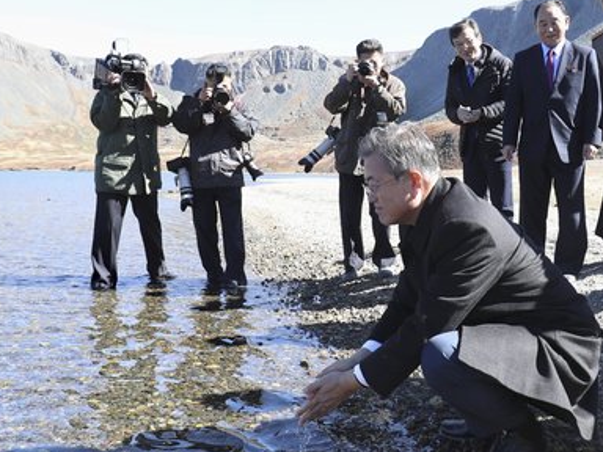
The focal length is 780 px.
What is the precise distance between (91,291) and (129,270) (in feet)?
6.75

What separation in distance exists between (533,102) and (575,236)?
1403mm

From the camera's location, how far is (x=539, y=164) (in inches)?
285

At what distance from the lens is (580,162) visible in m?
7.13

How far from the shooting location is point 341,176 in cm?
991

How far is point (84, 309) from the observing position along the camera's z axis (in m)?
9.04

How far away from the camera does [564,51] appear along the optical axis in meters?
7.22

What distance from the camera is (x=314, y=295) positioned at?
31.3ft

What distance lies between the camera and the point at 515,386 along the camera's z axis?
3.45 m

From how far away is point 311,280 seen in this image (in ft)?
35.2

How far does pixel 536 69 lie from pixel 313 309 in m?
3.57

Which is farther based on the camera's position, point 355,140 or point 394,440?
point 355,140

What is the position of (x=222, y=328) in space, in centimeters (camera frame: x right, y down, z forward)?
(-74, 100, 783)

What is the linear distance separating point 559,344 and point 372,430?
5.13ft

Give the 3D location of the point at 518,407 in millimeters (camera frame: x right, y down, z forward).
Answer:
(1046, 863, 3663)

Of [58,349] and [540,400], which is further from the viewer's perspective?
[58,349]

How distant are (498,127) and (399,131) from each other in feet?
15.6

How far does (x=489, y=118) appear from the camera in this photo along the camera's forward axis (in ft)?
26.5

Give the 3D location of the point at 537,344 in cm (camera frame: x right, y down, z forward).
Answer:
(113, 56, 362)

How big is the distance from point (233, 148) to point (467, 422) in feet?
19.2

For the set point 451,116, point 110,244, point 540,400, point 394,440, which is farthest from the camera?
point 110,244

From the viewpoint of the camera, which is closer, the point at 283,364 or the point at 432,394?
the point at 432,394

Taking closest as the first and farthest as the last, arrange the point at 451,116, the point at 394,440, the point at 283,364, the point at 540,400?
the point at 540,400 < the point at 394,440 < the point at 283,364 < the point at 451,116
